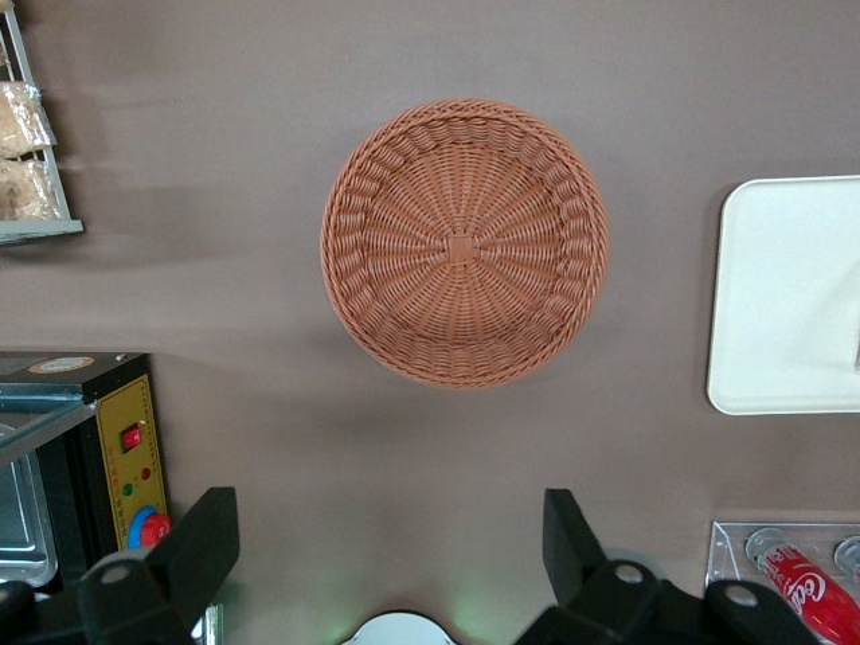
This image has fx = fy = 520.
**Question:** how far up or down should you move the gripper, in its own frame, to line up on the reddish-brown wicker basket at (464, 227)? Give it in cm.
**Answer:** 9.4 cm up

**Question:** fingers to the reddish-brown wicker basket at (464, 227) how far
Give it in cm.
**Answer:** around 43.5 cm

